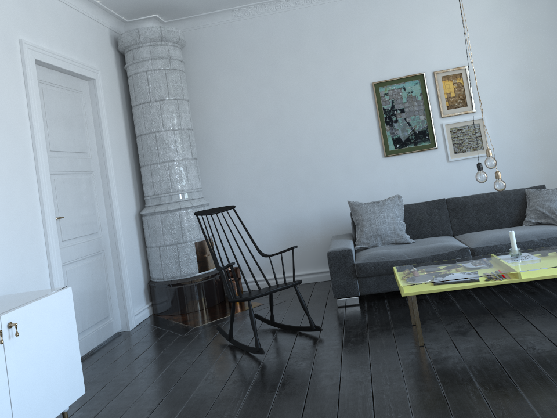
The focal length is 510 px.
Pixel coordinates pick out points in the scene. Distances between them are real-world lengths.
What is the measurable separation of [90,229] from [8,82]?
4.79ft

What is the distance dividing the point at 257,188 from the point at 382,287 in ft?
6.22

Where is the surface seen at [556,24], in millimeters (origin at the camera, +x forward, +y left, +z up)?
(5057, -2867, 1892)

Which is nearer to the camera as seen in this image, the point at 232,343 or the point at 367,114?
the point at 232,343

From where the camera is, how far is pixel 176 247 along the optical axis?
515 centimetres

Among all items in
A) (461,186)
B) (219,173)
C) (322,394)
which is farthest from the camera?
(219,173)

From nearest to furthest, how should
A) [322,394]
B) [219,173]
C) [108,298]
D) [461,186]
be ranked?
[322,394], [108,298], [461,186], [219,173]

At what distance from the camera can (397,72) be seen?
17.5ft

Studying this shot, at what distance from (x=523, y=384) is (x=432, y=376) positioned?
45 centimetres

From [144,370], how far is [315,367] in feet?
4.10

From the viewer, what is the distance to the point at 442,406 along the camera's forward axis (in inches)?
98.0

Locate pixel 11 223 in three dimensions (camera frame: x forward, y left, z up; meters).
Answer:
(3.43, 1.77, -0.09)

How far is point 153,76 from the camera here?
16.7 feet

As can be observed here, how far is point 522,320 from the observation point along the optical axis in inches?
135

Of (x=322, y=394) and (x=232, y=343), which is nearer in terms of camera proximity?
(x=322, y=394)

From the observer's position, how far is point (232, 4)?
17.4 ft

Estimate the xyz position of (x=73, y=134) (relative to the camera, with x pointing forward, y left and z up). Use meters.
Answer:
(4.39, 1.77, 0.64)

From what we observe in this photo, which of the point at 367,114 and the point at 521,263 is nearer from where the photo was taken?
the point at 367,114

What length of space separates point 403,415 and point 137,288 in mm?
3330

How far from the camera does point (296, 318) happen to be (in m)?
4.36

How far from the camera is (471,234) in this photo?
479cm

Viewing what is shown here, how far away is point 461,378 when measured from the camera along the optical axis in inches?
108

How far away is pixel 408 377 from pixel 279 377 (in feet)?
2.49
